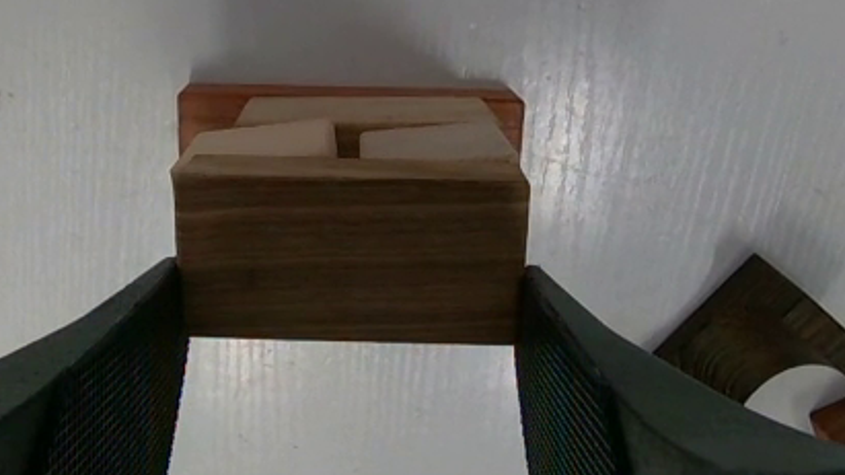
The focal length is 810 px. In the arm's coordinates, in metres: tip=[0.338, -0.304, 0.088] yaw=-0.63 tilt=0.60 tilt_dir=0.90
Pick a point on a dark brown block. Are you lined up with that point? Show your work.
Dark brown block: at (350, 270)
Where the gripper would land if lowered vertically: (353, 277)
Offset right in the picture ≈ -0.001 m
Offset up in the picture ≈ 0.006 m
Picture right, in the arm's axes = (cos(yaw), sin(yaw)) = (cos(-0.63), sin(-0.63)) = (0.808, -0.589)
Picture up, in the arm's axes = (-sin(yaw), cos(yaw)) = (0.589, 0.808)
Move = offset right · picture right + offset up · picture up = -0.001 · (0.808, -0.589) + 0.006 · (0.589, 0.808) = (0.003, 0.005) m
New position = tip + move = (0.338, -0.304) + (0.003, 0.005) = (0.341, -0.299) m
Distance to move = √(0.003² + 0.005²) = 0.006 m
Lined up (within 0.02 m)? 0.006 < 0.02, so yes
